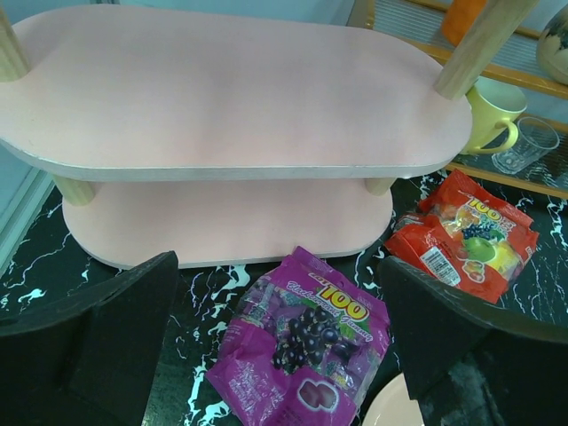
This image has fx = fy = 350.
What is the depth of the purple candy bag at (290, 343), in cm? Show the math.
True size ≈ 13.7 cm
Edges: (234, 317), (370, 382)
Size in the image = √((370 - 234)² + (382 - 317)²) = 151 px
Distance from the camera = focal length · true size / size in the image = 350 · 13.7 / 151 = 31.8 cm
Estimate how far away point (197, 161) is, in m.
0.229
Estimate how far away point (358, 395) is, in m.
0.296
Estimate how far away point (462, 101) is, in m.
0.322
